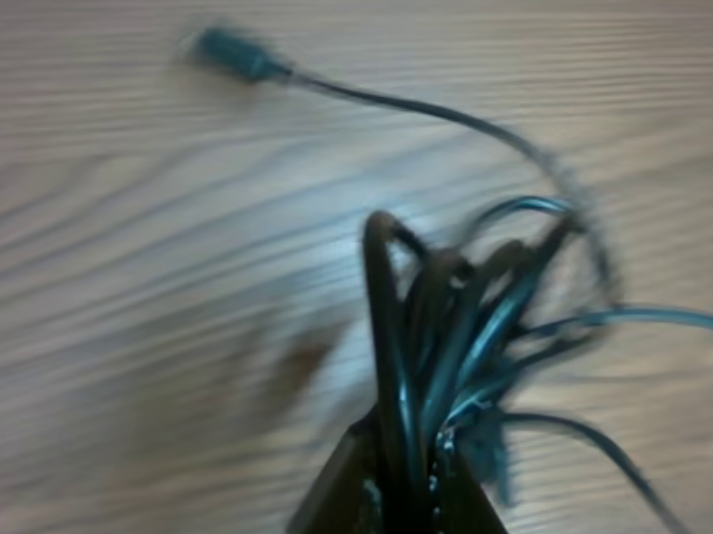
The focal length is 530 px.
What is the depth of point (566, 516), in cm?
23.3
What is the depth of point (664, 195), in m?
0.26
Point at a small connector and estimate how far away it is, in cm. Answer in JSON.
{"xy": [235, 51], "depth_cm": 22.4}
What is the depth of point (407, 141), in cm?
23.7
